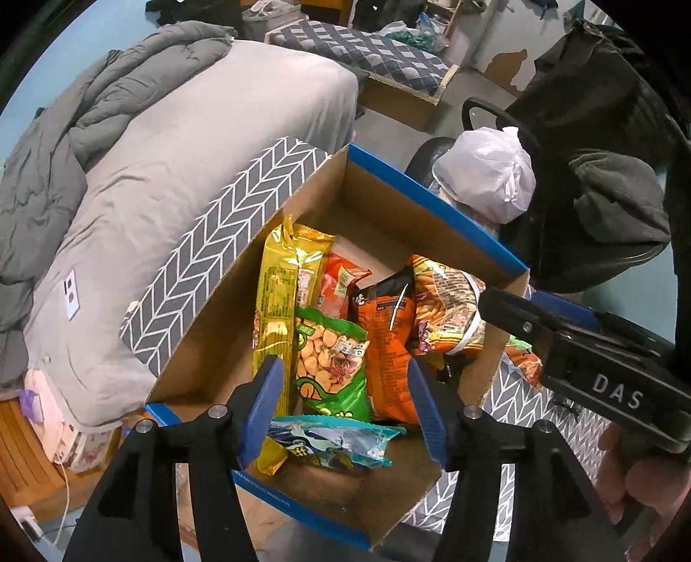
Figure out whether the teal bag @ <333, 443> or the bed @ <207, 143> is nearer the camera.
teal bag
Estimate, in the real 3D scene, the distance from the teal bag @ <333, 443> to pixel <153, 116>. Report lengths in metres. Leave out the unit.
1.141
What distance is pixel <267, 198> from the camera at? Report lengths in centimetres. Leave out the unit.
32.1
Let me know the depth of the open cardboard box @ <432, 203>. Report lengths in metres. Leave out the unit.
0.230
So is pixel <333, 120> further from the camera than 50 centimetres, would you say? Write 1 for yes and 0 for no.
1
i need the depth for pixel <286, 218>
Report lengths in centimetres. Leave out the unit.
19.9
